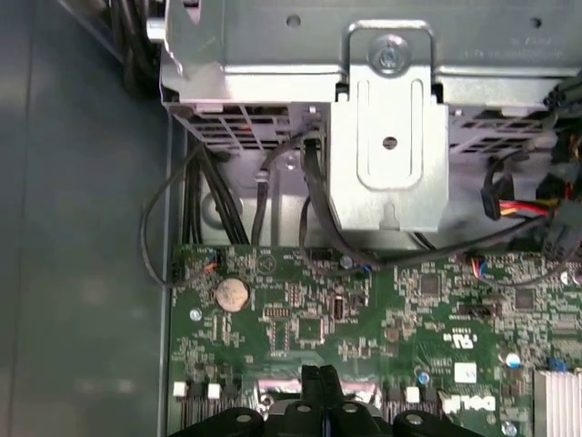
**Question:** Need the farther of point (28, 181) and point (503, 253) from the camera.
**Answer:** point (503, 253)

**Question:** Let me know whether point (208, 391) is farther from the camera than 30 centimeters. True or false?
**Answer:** false

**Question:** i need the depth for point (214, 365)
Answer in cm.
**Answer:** 22.5 centimeters

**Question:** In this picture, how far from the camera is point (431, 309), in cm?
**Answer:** 22.3 centimeters

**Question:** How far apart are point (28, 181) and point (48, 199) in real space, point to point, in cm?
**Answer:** 1.0 centimeters

